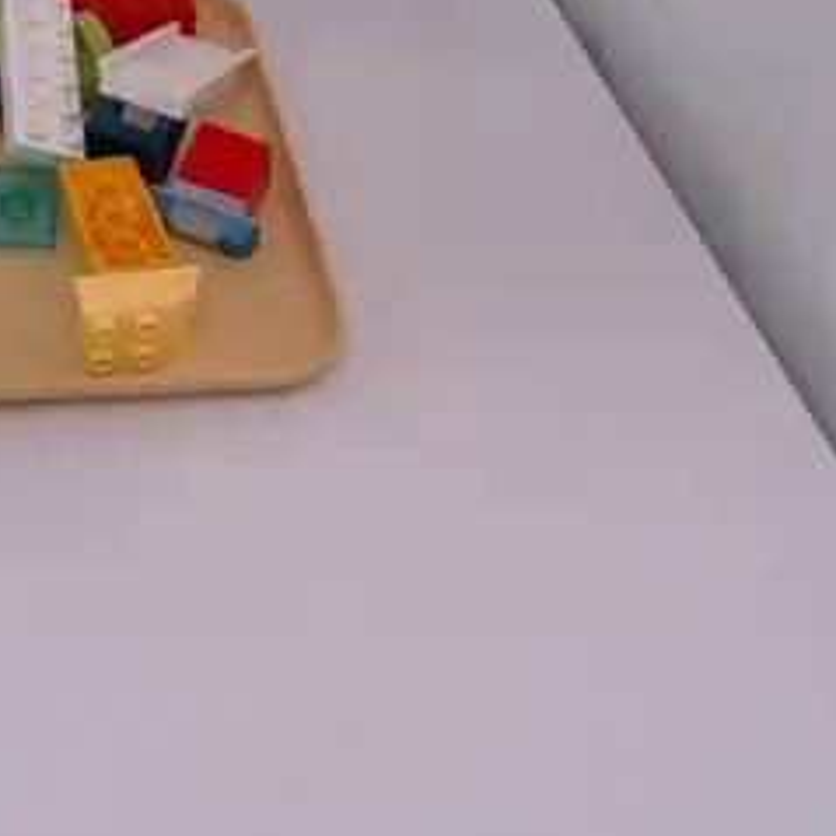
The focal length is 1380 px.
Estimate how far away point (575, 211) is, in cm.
62.5
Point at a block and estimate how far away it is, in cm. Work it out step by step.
Position in the image: (138, 313)
Edges: (77, 328), (189, 318)
Apparent span = √((189 - 77)² + (328 - 318)²) = 112 px
True span ≈ 4.1 cm
Depth = focal length × true span / apparent span = 1380 × 4.1 / 112 = 50.5 cm
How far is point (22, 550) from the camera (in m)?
0.46
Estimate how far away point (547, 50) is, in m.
0.71
